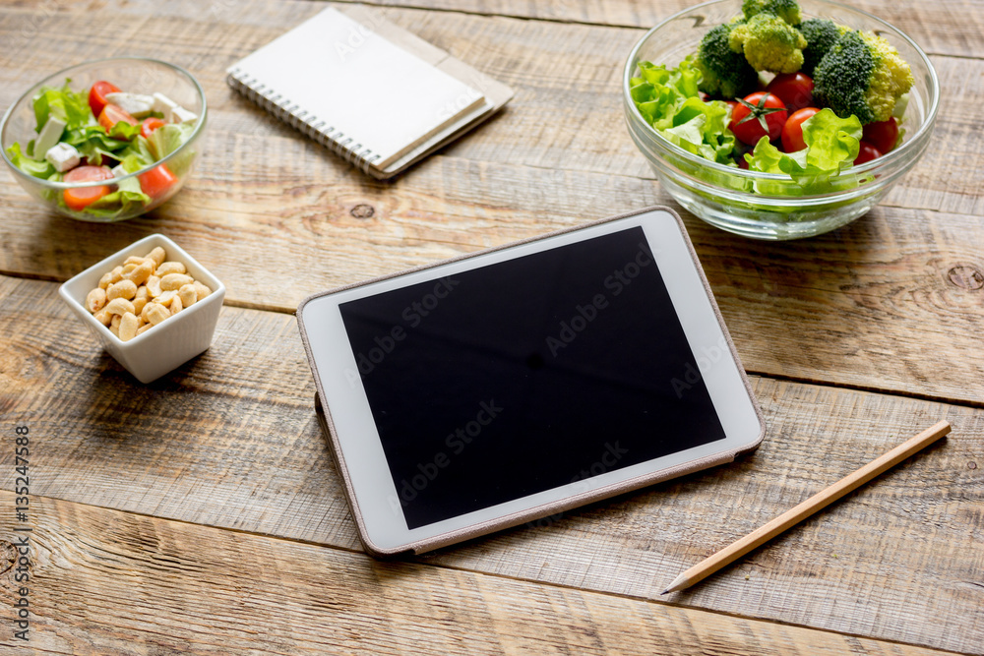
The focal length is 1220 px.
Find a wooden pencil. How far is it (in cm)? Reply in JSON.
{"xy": [808, 507], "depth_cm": 57.2}
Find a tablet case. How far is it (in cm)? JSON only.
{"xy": [541, 508], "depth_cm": 56.3}
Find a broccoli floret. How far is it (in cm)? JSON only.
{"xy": [862, 77], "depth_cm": 61.5}
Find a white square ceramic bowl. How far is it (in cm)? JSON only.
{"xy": [160, 336], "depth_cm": 59.1}
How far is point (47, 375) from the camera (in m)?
0.625
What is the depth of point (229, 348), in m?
0.635
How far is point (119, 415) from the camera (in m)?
0.610
